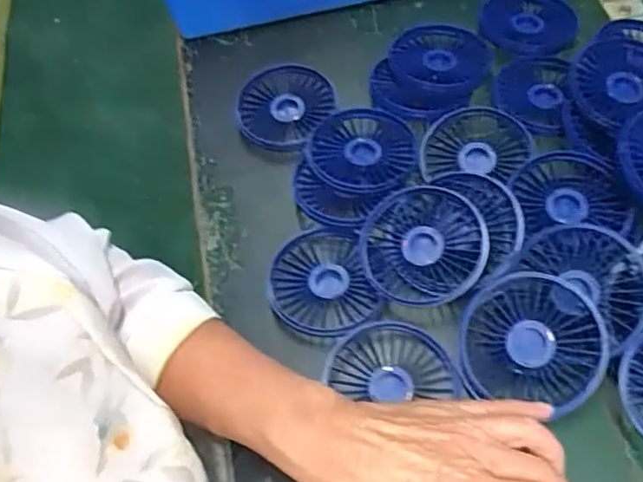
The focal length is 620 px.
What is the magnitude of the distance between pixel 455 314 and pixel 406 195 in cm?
9.5

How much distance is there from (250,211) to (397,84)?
166 mm

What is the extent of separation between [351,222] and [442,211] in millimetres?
68

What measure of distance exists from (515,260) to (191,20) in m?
0.379

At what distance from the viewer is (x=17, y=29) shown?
5.825ft

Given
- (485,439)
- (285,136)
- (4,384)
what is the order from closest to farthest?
1. (4,384)
2. (485,439)
3. (285,136)

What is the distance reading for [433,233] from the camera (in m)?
0.437

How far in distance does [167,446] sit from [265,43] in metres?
0.429

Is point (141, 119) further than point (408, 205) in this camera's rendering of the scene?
Yes

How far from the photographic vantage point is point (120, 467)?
0.249m

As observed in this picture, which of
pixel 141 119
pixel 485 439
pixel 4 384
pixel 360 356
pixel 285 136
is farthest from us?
pixel 141 119

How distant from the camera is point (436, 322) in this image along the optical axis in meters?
0.433

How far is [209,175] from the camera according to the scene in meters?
0.538

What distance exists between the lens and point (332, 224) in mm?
470

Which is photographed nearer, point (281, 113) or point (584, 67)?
point (584, 67)

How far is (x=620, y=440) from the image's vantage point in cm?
37.7

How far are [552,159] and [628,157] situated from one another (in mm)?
53

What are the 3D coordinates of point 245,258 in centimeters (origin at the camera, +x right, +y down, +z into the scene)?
(-5.9, 1.4, 48.1)

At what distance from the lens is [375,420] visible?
1.108 feet

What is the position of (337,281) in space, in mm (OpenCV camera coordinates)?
(12, 30, 455)

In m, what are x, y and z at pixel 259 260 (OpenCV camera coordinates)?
(-0.048, 0.015, 0.478)

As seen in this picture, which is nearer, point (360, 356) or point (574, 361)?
point (574, 361)

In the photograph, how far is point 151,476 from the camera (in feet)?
0.848
